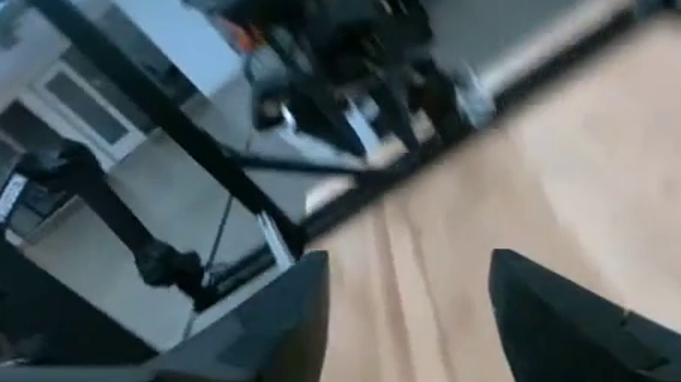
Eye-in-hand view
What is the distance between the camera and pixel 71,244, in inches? 212.9 inches
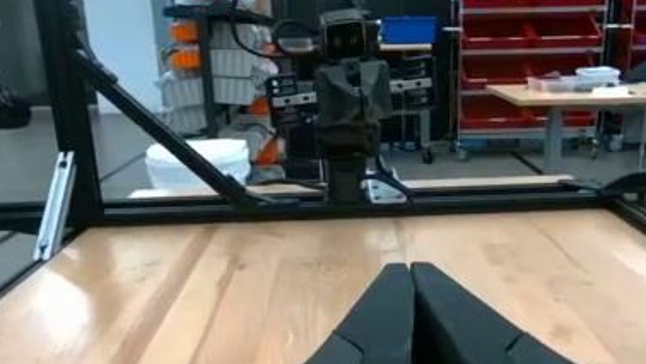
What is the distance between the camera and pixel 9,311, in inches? 21.6 inches
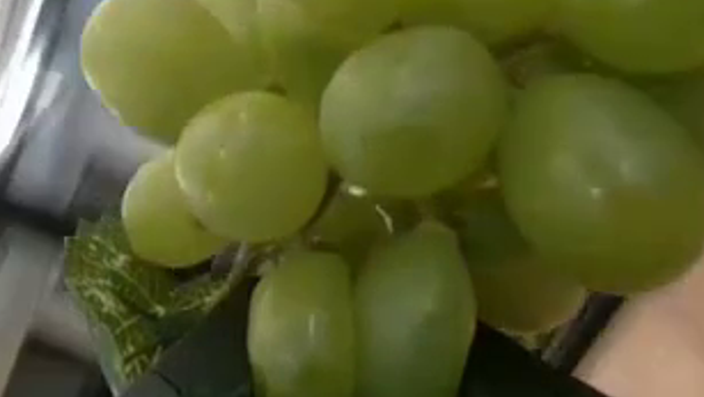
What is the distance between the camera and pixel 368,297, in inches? 3.1 inches
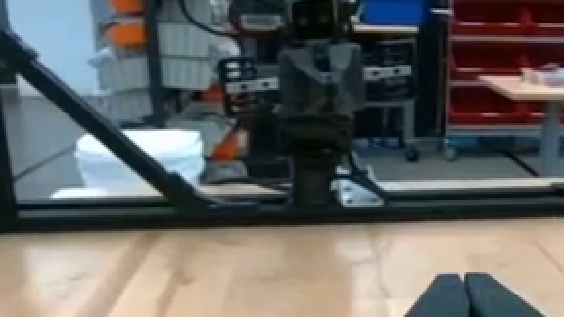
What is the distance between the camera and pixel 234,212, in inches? 30.1 inches
